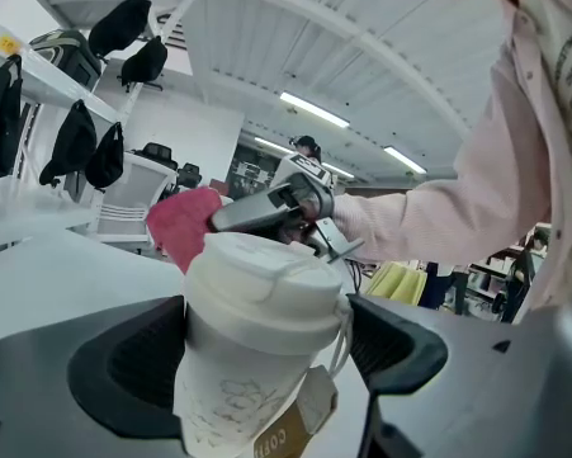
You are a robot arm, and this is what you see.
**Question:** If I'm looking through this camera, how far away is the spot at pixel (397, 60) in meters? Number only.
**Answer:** 1.51

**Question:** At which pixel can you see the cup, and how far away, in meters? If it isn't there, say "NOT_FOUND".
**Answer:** (253, 348), 0.08 m

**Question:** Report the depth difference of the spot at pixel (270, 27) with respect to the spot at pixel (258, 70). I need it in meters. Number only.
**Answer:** -0.95

